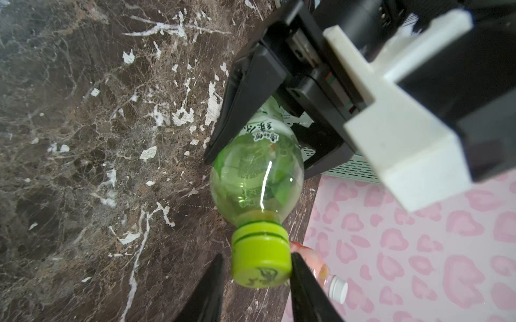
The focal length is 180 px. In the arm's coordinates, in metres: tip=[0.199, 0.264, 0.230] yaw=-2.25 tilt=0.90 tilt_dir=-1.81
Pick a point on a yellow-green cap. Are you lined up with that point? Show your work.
Yellow-green cap: at (260, 256)
Going straight down, the gripper lands at: (257, 264)
Offset right in the image ≈ -0.011 m
Offset up in the image ≈ 0.015 m
Image right, in the arm's axes = (cos(yaw), sin(yaw)) = (cos(-2.25), sin(-2.25)) = (-0.628, -0.778)
Image up, in the arm's axes = (-sin(yaw), cos(yaw)) = (0.778, -0.628)
Move = offset right × image right + offset up × image up = -0.011 × (-0.628, -0.778) + 0.015 × (0.778, -0.628) = (0.019, -0.001) m
Target = tip + move = (0.199, 0.264) + (0.019, -0.001) = (0.218, 0.263) m
Distance to move = √(0.019² + (-0.001)²) = 0.019 m
Lined up (within 0.02 m)? 0.019 < 0.02, so yes
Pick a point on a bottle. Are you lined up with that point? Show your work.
Bottle: at (257, 176)
Going straight down, the gripper lands at: (257, 264)
Offset right in the image ≈ 0.009 m
Offset up in the image ≈ 0.042 m
Image right, in the arm's axes = (cos(yaw), sin(yaw)) = (cos(-2.25), sin(-2.25)) = (-0.628, -0.778)
Image up, in the arm's axes = (-sin(yaw), cos(yaw)) = (0.778, -0.628)
Move = offset right × image right + offset up × image up = 0.009 × (-0.628, -0.778) + 0.042 × (0.778, -0.628) = (0.027, -0.033) m
Target = tip + move = (0.199, 0.264) + (0.027, -0.033) = (0.226, 0.231) m
Distance to move = √(0.027² + (-0.033)²) = 0.043 m
Lined up (within 0.02 m)? 0.043 ≥ 0.02, so no
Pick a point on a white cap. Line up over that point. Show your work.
White cap: at (337, 293)
Going straight down, the gripper lands at: (257, 264)
Offset right in the image ≈ 0.193 m
Offset up in the image ≈ -0.150 m
Image right, in the arm's axes = (cos(yaw), sin(yaw)) = (cos(-2.25), sin(-2.25)) = (-0.628, -0.778)
Image up, in the arm's axes = (-sin(yaw), cos(yaw)) = (0.778, -0.628)
Move = offset right × image right + offset up × image up = 0.193 × (-0.628, -0.778) + (-0.150) × (0.778, -0.628) = (-0.238, -0.056) m
Target = tip + move = (0.199, 0.264) + (-0.238, -0.056) = (-0.039, 0.208) m
Distance to move = √((-0.238)² + (-0.056)²) = 0.244 m
Lined up before moving (within 0.02 m)? 0.244 ≥ 0.02, so no
